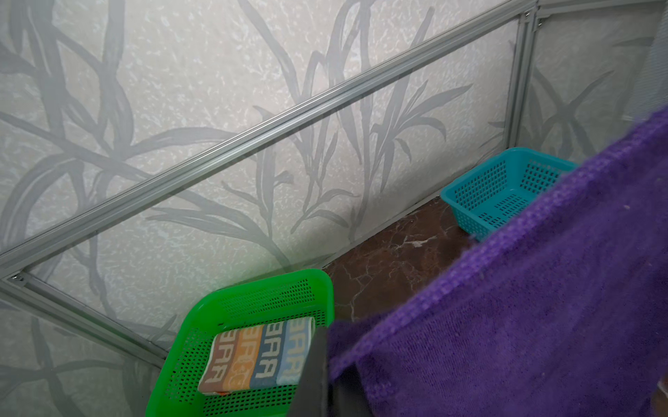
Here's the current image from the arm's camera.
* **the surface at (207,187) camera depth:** 0.49m
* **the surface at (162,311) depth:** 0.58m
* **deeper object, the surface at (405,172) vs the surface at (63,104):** the surface at (405,172)
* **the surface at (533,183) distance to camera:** 0.60m
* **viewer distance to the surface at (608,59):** 0.51m
